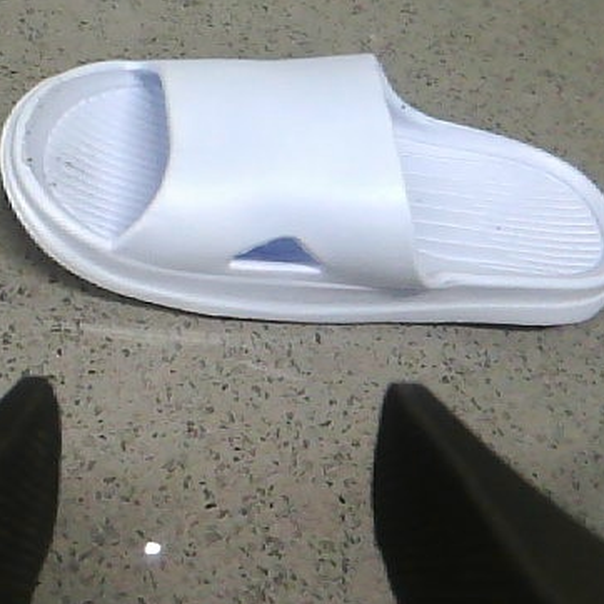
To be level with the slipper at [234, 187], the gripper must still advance 14 cm.
